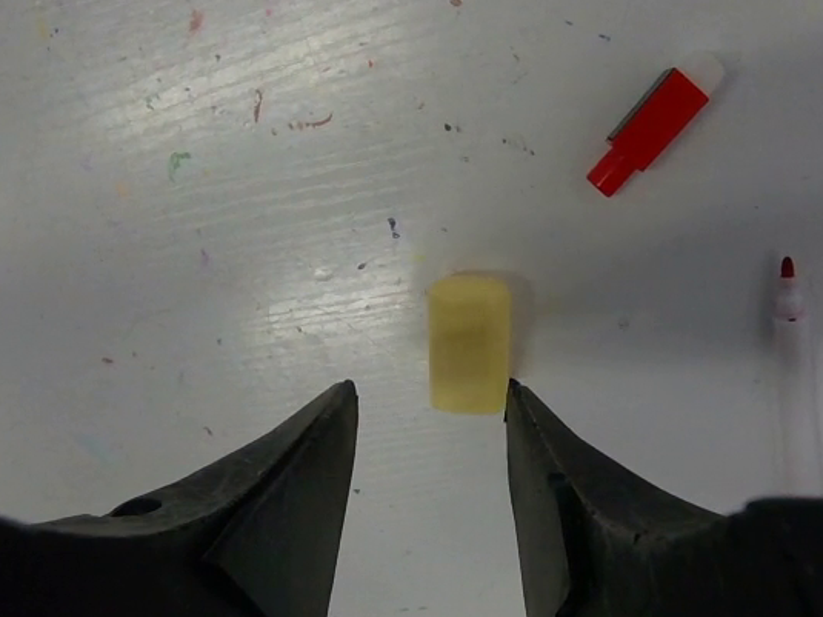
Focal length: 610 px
- Which one is closer to the lens, the red cap at pixel [665, 110] or the white pen at pixel [802, 453], in this image? Answer in a sentence.
- Looking at the red cap at pixel [665, 110] and the white pen at pixel [802, 453], what sits nearer the lens is the red cap.
- If I drew a straight line from the white pen at pixel [802, 453] to the red cap at pixel [665, 110], how long would it be? I need it in m. Answer in a sentence.
- The red cap at pixel [665, 110] lies at a distance from the white pen at pixel [802, 453] of about 0.12 m.
